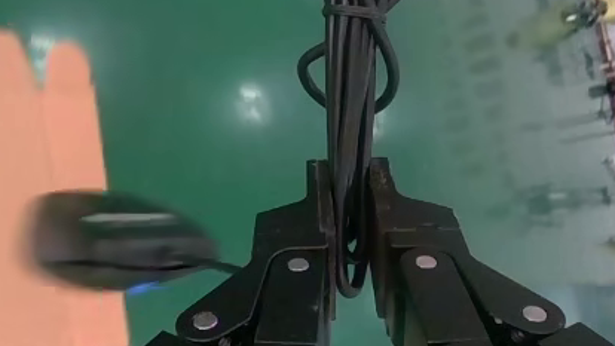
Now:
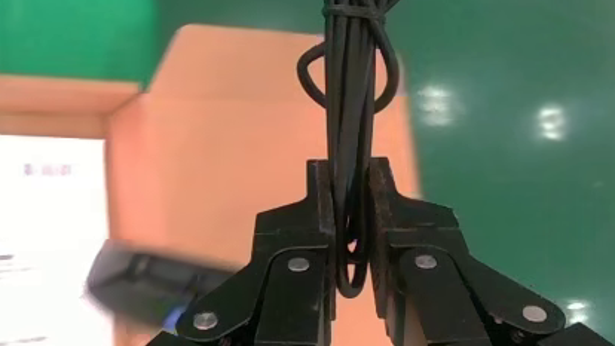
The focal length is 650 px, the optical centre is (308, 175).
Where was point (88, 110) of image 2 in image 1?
out of view
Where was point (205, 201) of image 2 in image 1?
out of view
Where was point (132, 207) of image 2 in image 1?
out of view
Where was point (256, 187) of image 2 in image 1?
out of view
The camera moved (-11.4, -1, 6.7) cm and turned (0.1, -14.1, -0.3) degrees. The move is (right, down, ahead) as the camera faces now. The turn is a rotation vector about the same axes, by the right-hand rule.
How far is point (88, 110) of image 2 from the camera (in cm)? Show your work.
In image 1: out of view, so can't triangulate
Estimated depth ≈ 40.5 cm
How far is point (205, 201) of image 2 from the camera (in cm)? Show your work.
In image 1: out of view, so can't triangulate
Estimated depth ≈ 39.4 cm
